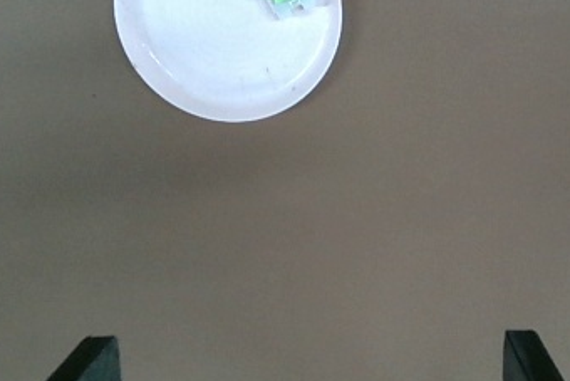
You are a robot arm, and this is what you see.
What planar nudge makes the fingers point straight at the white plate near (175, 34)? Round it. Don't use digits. Six inches to the left / three inches up.
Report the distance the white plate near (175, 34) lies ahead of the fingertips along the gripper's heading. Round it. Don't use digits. Fifteen inches.
